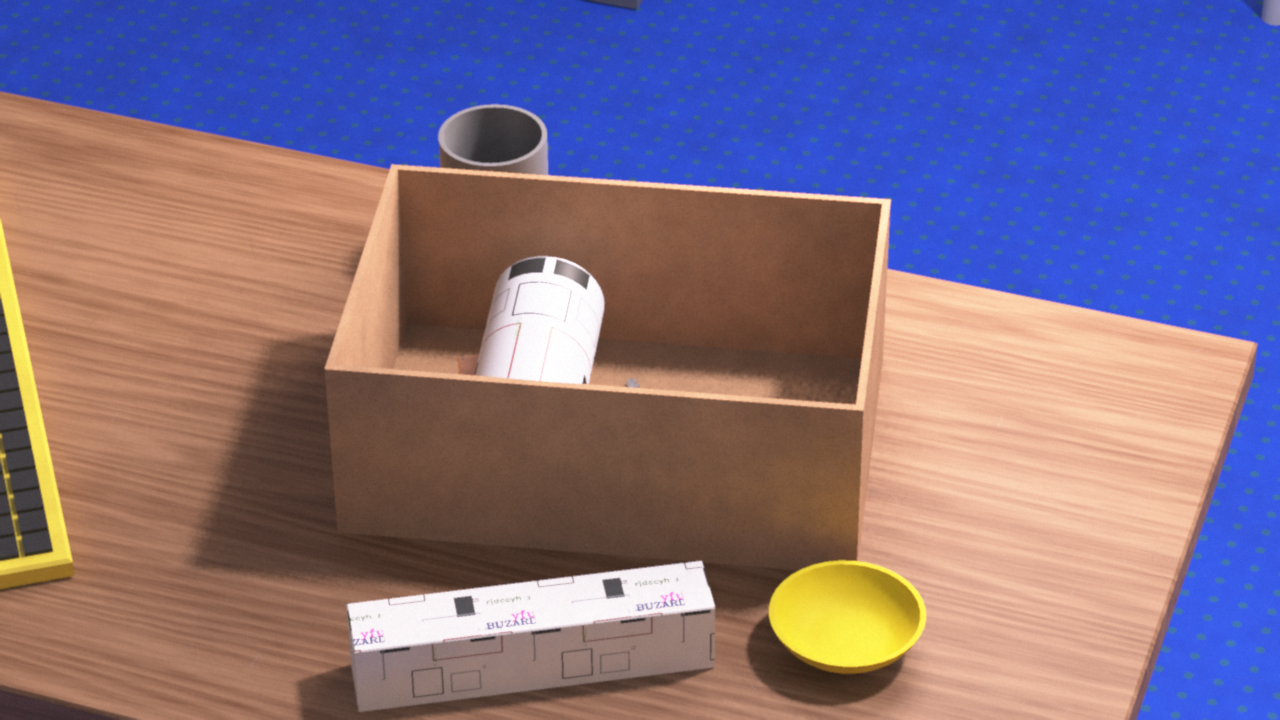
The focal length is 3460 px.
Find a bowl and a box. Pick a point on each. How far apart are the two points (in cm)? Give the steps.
Bowl: pixel (847, 616), depth: about 192.9 cm
Box: pixel (531, 636), depth: about 186.4 cm
Difference in the image plane: about 17.4 cm
Depth difference = 192.9 - 186.4 = 6.5 cm
Straight-line distance = sqrt(difference in the image plane^2 + depth difference^2) = sqrt(17.4^2 + 6.5^2) = 18.6 cm
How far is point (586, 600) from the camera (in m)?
1.880
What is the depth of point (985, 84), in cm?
360.5
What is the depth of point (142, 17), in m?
3.718
